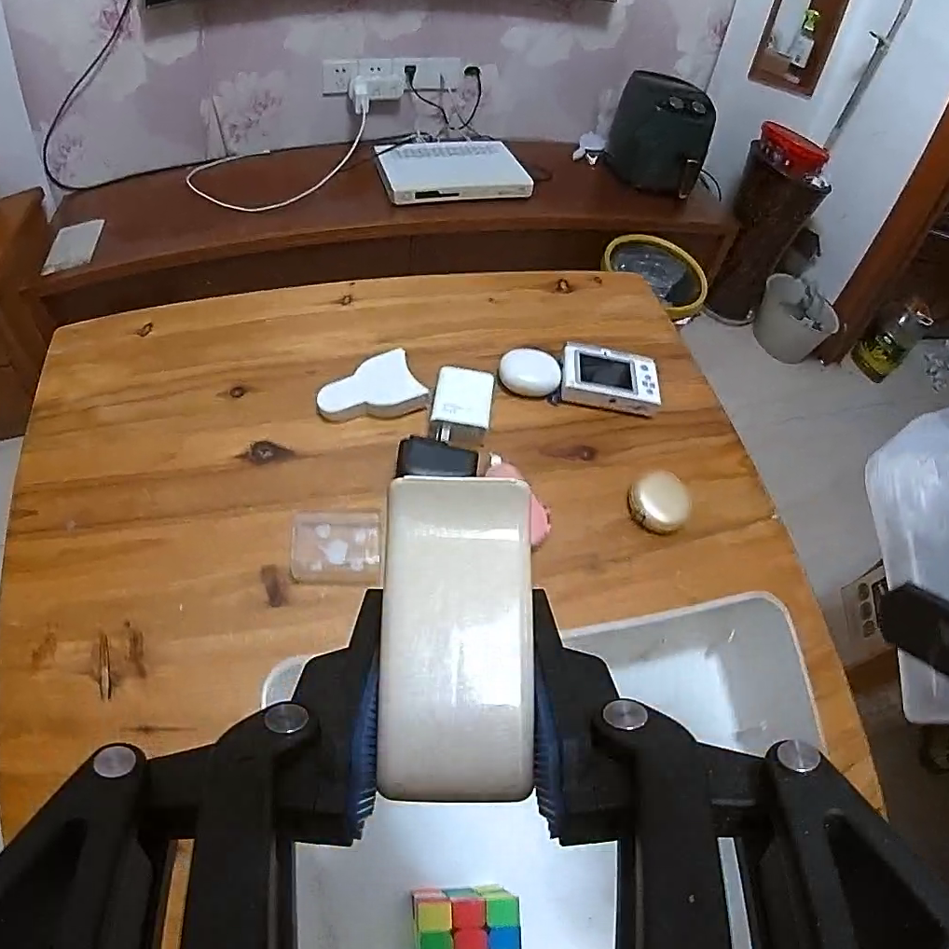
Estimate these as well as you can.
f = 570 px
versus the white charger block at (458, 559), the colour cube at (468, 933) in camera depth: farther
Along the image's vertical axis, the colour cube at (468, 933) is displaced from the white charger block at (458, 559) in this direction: down.
